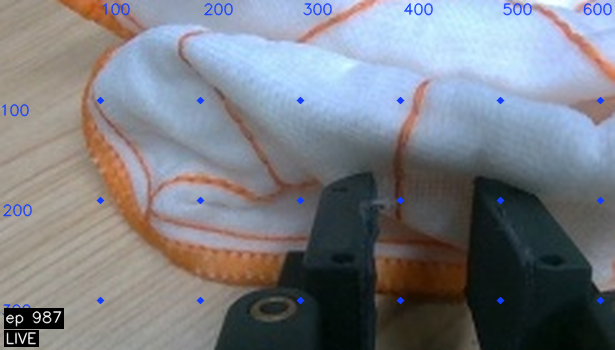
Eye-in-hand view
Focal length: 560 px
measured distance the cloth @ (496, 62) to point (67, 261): 10 centimetres
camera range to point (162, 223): 12 centimetres
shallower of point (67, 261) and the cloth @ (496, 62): The cloth @ (496, 62)
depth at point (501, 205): 8 centimetres
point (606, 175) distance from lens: 7 centimetres
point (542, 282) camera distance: 7 centimetres
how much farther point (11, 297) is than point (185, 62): 3 centimetres
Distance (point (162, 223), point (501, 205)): 8 centimetres
